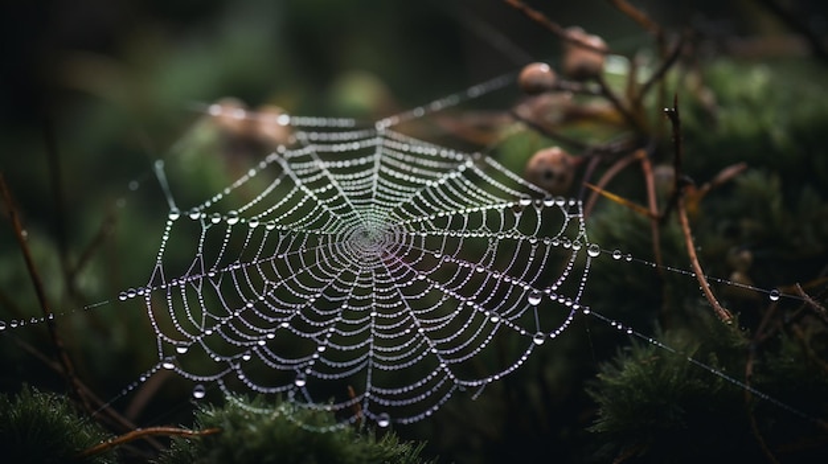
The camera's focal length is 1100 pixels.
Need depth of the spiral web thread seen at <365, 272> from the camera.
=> Approx. 34.8 cm.
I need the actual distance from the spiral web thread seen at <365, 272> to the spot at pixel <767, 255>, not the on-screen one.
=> Approx. 12.2 cm.
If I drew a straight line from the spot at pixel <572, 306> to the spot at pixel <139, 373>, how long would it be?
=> Approx. 12.9 cm.
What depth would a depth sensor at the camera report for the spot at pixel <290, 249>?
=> Approx. 34.8 cm.
